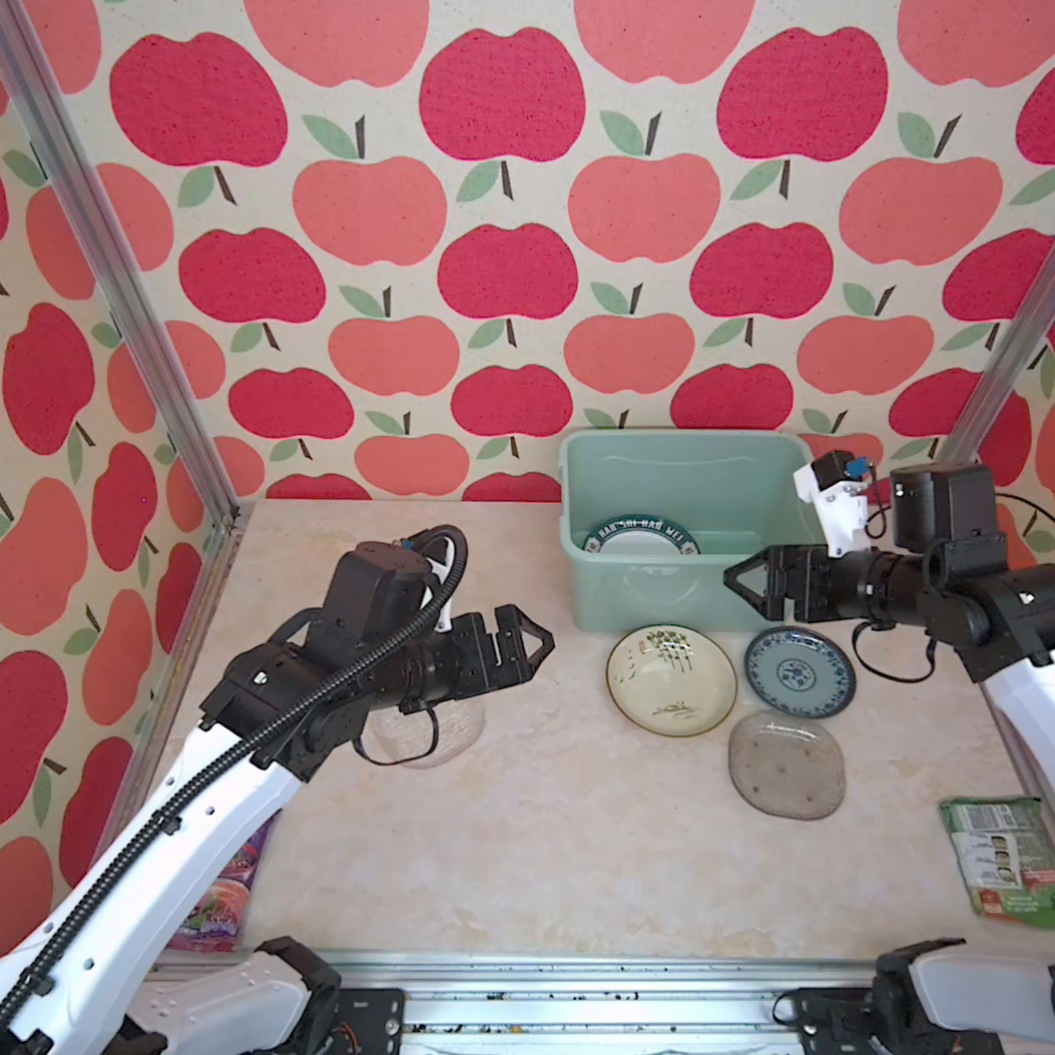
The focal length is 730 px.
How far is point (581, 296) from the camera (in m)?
0.999
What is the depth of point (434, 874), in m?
0.860
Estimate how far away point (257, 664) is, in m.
0.473
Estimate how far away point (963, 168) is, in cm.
87.5
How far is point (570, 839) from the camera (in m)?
0.885
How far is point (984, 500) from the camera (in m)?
0.519
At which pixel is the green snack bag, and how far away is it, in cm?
(1020, 846), 85.8 cm
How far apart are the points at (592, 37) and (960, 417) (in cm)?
75.2
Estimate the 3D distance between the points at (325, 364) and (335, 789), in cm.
59.8
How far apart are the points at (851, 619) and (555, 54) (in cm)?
67.7
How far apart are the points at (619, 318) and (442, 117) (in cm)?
33.3
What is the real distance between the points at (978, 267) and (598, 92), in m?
0.546
